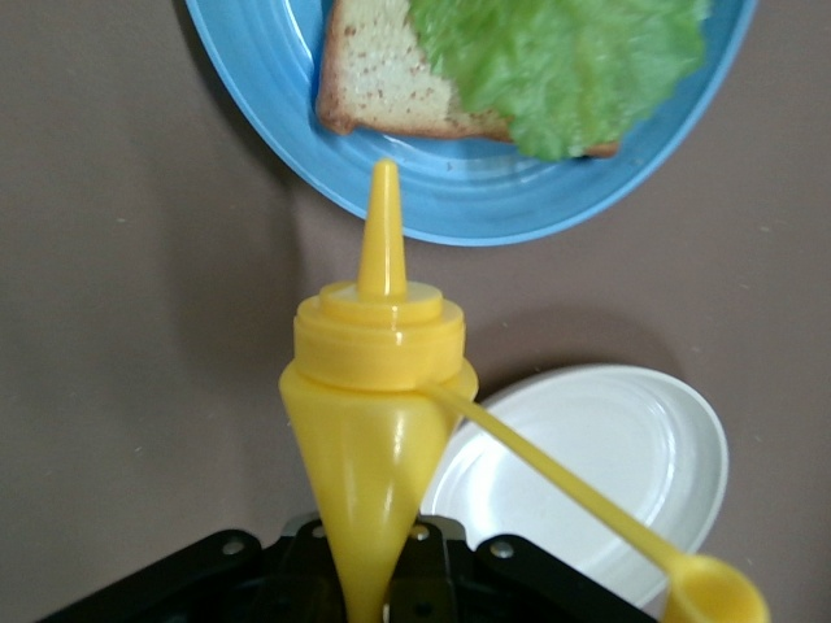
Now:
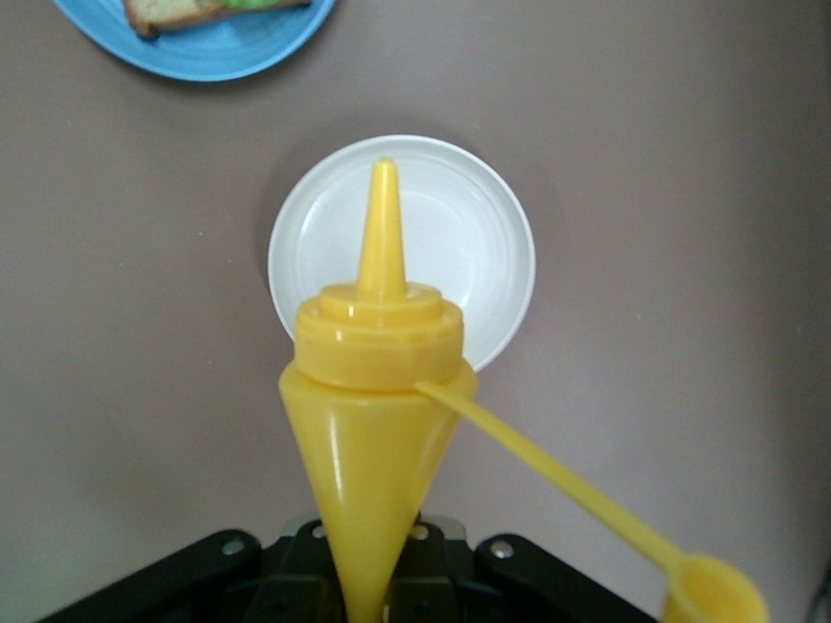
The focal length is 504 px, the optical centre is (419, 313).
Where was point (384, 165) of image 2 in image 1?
moved
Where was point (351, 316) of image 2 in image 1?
moved
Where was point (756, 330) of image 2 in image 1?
out of view
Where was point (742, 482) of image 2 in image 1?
out of view
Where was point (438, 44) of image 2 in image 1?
[688, 242]
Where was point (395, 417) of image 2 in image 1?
moved
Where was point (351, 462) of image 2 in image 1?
moved
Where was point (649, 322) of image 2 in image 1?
[756, 557]
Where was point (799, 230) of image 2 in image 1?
out of view
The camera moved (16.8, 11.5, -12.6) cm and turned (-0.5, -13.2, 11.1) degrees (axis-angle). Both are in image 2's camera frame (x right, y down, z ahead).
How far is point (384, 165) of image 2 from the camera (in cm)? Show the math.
In image 1: it moved, so can't triangulate
Estimated depth: about 11.5 cm
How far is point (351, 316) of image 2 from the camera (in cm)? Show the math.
In image 1: it moved, so can't triangulate
Estimated depth: about 10.4 cm
